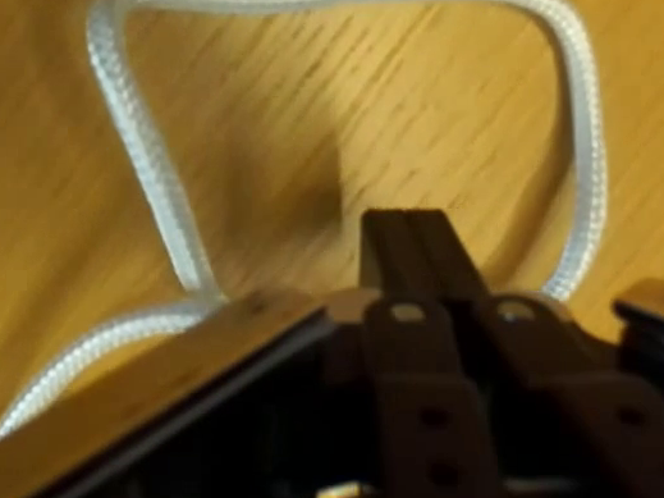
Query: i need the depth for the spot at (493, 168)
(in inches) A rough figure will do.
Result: 8 inches
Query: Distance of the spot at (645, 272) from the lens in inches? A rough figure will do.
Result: 8 inches
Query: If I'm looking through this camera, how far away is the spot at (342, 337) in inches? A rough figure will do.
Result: 5 inches
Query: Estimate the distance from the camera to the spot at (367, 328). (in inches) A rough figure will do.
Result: 5 inches
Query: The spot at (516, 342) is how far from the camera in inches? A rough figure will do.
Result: 5 inches
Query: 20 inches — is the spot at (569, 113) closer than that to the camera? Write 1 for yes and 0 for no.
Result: 1
